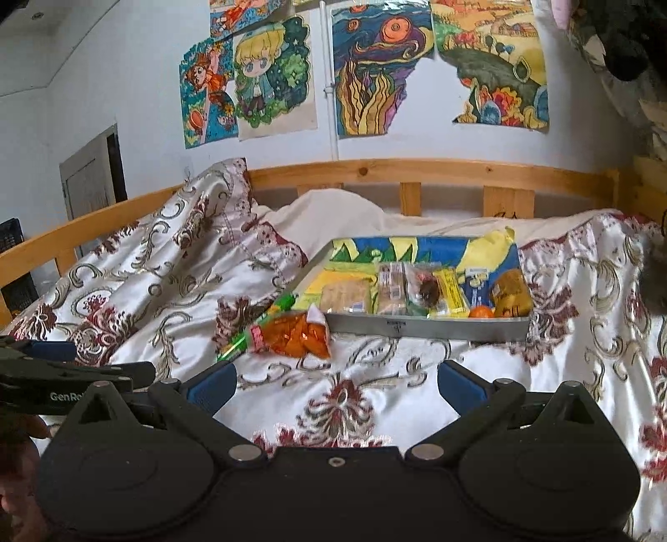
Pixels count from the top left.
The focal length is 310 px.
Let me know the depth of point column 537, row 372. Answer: 0.264 m
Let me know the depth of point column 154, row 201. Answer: 0.643 m
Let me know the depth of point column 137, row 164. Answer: 1.038 m
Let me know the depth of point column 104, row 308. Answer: 0.361 m
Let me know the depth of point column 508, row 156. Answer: 0.598 m
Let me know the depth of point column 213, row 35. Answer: 0.694 m
